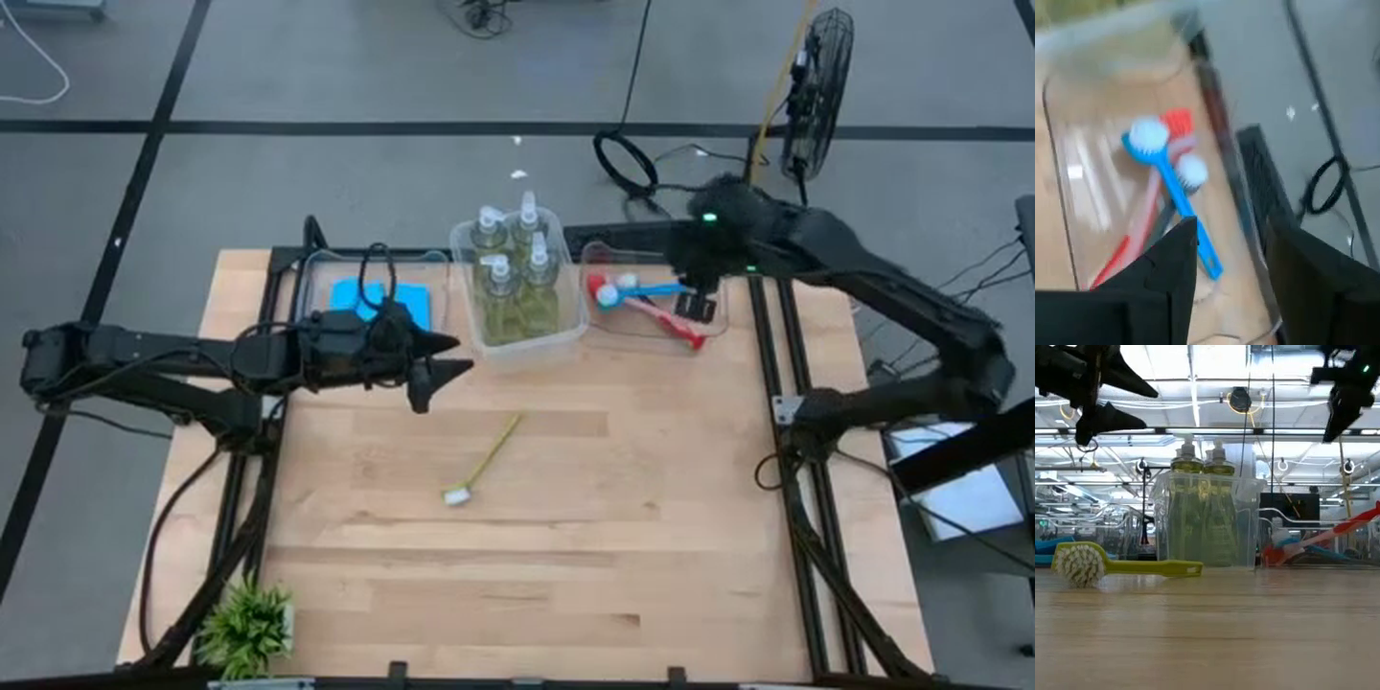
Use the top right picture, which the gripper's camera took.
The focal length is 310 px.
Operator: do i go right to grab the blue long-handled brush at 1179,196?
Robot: no
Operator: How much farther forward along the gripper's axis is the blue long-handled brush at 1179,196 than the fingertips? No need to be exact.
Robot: ~20 centimeters
